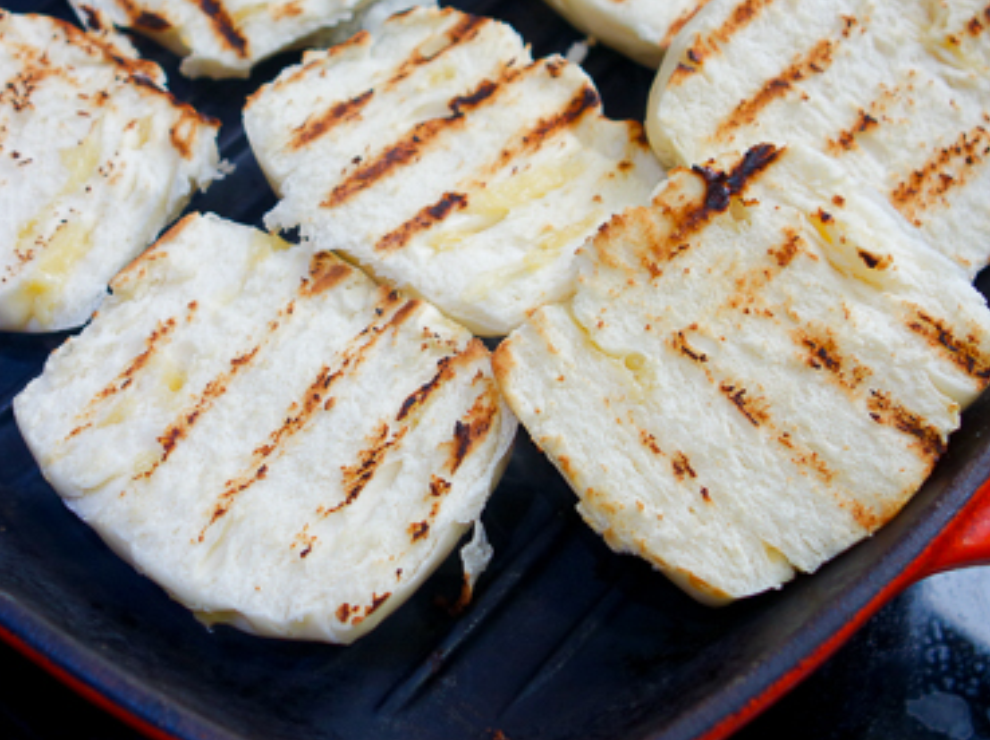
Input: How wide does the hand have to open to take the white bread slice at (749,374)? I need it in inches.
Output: 3.4 in
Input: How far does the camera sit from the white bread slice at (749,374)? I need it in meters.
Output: 0.297 m
